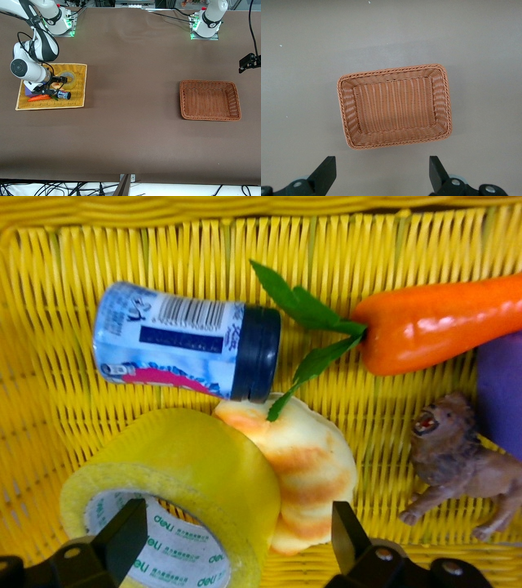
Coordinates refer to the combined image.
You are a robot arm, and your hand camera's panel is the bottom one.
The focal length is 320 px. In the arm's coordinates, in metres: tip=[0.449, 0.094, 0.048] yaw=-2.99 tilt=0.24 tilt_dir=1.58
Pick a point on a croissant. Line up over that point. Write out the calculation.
Croissant: pixel (305, 474)
Spot straight below the gripper: (242, 508)
Offset right in the picture: about 0.033 m
Offset up in the picture: about 0.013 m
Picture right, in the arm's axes = (cos(yaw), sin(yaw)) = (cos(-2.99), sin(-2.99)) = (-0.989, -0.151)
Picture up, in the arm's axes = (-sin(yaw), cos(yaw)) = (0.151, -0.989)
Move = offset right * picture right + offset up * picture up = 0.033 * (-0.989, -0.151) + 0.013 * (0.151, -0.989) = (-0.031, -0.018) m
New position = tip + move = (0.449, 0.094) + (-0.031, -0.018) = (0.418, 0.076) m
Length of the move = sqrt((-0.031)^2 + (-0.018)^2) = 0.036 m
Lined up already (within 0.02 m)? 0.036 >= 0.02, so no
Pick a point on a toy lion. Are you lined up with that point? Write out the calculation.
Toy lion: pixel (456, 457)
Spot straight below the gripper: (242, 508)
Offset right in the picture: about 0.115 m
Offset up in the picture: about 0.020 m
Picture right, in the arm's axes = (cos(yaw), sin(yaw)) = (cos(-2.99), sin(-2.99)) = (-0.989, -0.151)
Picture up, in the arm's axes = (-sin(yaw), cos(yaw)) = (0.151, -0.989)
Move = offset right * picture right + offset up * picture up = 0.115 * (-0.989, -0.151) + 0.020 * (0.151, -0.989) = (-0.111, -0.037) m
New position = tip + move = (0.449, 0.094) + (-0.111, -0.037) = (0.338, 0.057) m
Length of the move = sqrt((-0.111)^2 + (-0.037)^2) = 0.117 m
Lined up (within 0.02 m)? 0.117 >= 0.02, so no
